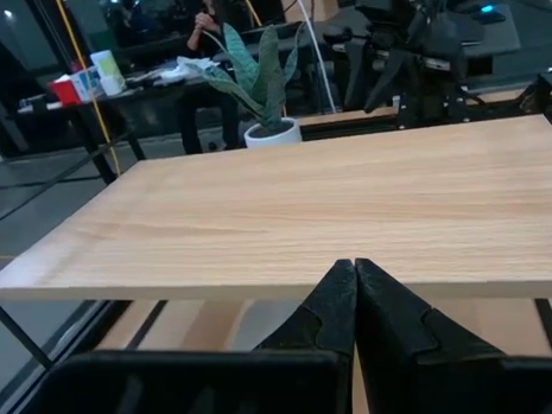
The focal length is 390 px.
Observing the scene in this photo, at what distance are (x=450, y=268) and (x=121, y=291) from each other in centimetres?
19.3

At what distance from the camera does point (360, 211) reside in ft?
0.80

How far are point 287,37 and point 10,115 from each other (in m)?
4.08

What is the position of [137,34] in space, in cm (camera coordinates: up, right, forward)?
(127.9, -102.0, 298.1)

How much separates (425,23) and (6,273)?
47.7 cm

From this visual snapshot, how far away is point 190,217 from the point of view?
29.8 cm

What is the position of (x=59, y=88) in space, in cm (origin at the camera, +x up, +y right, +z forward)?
(68.4, -123.3, 235.6)

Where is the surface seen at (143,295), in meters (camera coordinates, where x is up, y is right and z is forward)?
(-0.054, -0.079, 0.242)

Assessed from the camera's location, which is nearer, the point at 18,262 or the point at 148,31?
the point at 18,262

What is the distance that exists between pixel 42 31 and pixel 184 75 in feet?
7.33

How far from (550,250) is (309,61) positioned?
2.940 feet

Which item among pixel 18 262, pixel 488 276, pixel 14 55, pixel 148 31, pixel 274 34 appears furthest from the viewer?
pixel 14 55

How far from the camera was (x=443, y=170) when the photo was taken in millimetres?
265

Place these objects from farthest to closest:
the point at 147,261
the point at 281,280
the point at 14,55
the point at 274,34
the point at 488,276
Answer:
the point at 14,55 > the point at 274,34 > the point at 147,261 > the point at 281,280 > the point at 488,276

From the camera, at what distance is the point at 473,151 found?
27.6 centimetres

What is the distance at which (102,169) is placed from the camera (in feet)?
10.38

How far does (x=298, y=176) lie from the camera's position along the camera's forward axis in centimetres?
31.3

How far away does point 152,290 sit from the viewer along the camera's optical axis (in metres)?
0.24

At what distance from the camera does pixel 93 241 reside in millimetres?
306

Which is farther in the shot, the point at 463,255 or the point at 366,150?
the point at 366,150

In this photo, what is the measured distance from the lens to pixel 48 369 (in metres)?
0.33

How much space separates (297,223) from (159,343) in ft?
0.79

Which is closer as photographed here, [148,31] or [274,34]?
[274,34]
